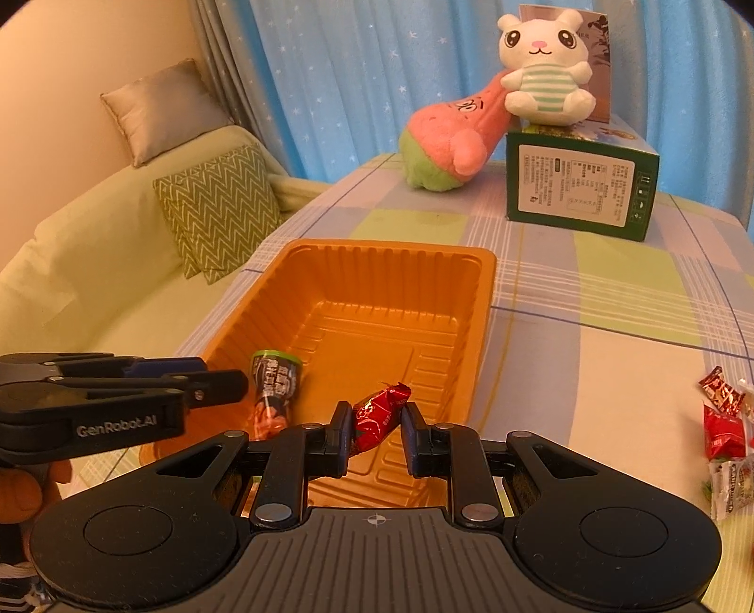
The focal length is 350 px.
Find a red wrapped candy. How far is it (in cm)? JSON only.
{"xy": [380, 415], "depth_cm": 13.1}
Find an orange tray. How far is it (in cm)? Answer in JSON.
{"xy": [486, 283], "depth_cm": 26.9}
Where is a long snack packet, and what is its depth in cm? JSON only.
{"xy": [274, 383], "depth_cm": 27.8}
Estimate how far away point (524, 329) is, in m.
0.311
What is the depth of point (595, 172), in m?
0.339
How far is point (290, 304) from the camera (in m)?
0.353
